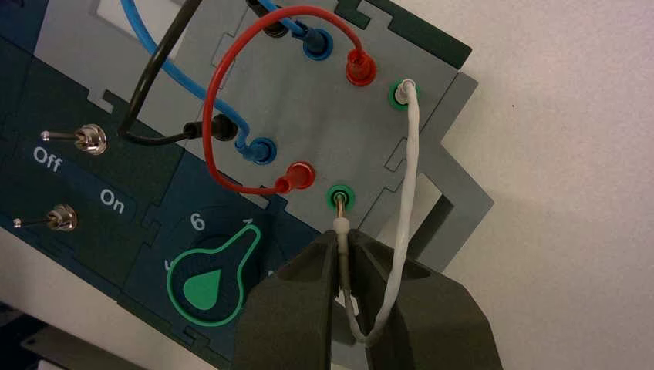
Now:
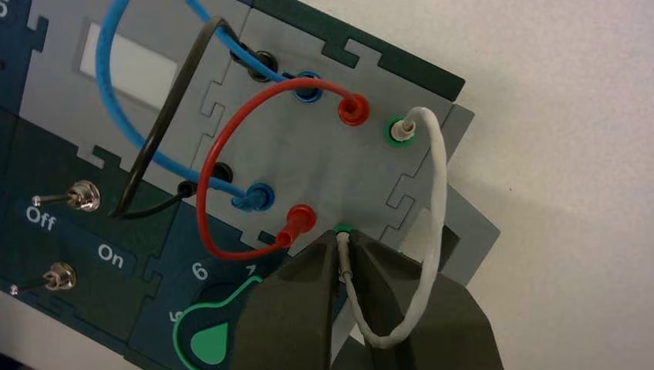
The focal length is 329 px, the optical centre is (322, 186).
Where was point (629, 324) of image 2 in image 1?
[636, 237]
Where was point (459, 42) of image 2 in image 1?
out of view
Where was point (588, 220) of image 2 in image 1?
[588, 129]
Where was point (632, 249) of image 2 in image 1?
[635, 156]
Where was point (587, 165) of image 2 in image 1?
[584, 70]
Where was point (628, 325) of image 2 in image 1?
[634, 238]
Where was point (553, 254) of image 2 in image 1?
[554, 168]
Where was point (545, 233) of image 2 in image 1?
[544, 146]
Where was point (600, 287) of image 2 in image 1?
[604, 199]
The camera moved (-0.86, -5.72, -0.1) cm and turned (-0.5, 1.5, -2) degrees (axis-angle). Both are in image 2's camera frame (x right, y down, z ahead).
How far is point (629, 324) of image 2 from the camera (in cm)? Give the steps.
Match in image 1: (636, 237)
Lens distortion: small
Without the rotation = (636, 237) rotated by (0.5, -1.5, 2) degrees = (618, 243)
Disparity in y = 243 − 324 = -81 px
Pixels from centre = 243 − 186 = 57 px
Depth = (focal length × move down − pixels from centre × move ahead) ÷ disparity = (329 × (-5.72) − 57 × (-0.1)) ÷ (-81) = (-1881.88 − (-5.7)) ÷ (-81) = -1876.18 ÷ (-81) = 23.2 cm
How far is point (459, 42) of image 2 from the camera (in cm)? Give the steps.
Match in image 1: out of view, so can't triangulate
Estimated depth ≈ 21.1 cm
